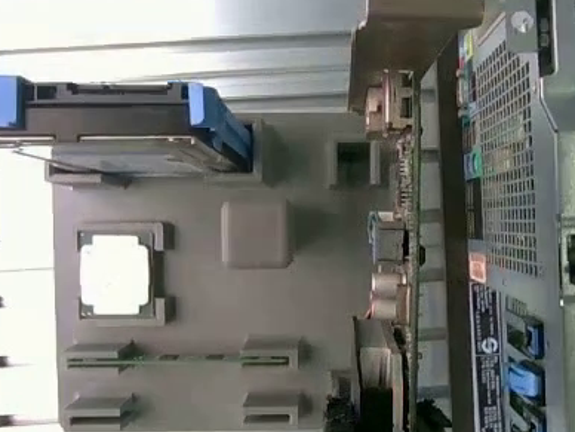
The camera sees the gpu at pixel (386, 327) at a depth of 14.9 centimetres.
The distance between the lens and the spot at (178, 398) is 38.9 centimetres.
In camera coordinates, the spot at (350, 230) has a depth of 38.2 centimetres.
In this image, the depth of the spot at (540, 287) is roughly 23.5 centimetres.
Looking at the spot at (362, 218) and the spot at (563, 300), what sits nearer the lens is the spot at (563, 300).
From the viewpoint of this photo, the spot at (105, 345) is 38.5 centimetres away.
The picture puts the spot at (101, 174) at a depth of 35.7 centimetres.
